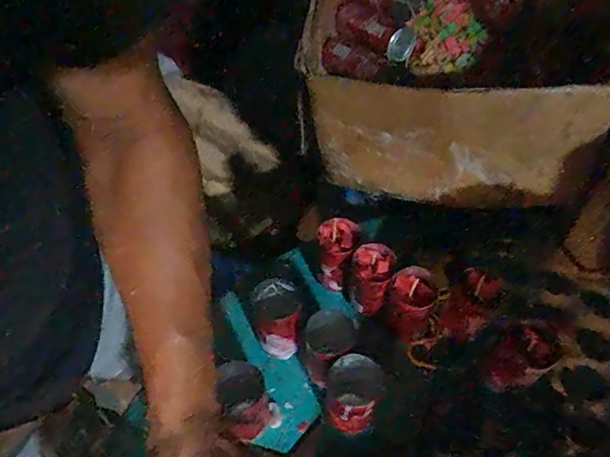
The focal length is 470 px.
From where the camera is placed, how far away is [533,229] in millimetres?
585

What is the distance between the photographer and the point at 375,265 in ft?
1.762

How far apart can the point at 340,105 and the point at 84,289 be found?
36.1cm

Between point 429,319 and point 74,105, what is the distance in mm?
405

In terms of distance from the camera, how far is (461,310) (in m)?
0.512

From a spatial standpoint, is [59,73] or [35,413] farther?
[35,413]

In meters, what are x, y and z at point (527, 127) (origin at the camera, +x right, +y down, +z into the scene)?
(0.247, -0.112, 0.514)

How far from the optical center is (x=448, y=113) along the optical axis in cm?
54.7

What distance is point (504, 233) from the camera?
612 mm

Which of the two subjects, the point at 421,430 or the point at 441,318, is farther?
the point at 441,318

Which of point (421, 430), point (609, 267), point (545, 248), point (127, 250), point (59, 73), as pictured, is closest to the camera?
point (59, 73)

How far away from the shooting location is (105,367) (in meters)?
0.515

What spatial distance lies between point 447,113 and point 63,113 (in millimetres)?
396

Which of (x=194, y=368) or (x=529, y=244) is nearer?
(x=194, y=368)

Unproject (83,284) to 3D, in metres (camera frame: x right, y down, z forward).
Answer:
(-0.204, 0.052, 0.448)

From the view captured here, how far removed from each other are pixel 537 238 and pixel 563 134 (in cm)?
14.4

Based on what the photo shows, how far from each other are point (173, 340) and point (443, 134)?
39.7cm

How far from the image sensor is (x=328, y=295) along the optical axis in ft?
2.035

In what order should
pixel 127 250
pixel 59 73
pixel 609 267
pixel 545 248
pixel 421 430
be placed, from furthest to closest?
pixel 545 248, pixel 609 267, pixel 421 430, pixel 127 250, pixel 59 73

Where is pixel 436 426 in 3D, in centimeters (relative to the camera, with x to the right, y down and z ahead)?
(12.8, 19.2, 44.3)

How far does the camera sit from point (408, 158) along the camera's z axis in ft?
2.056

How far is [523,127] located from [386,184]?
0.204 metres

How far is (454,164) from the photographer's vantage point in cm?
59.8
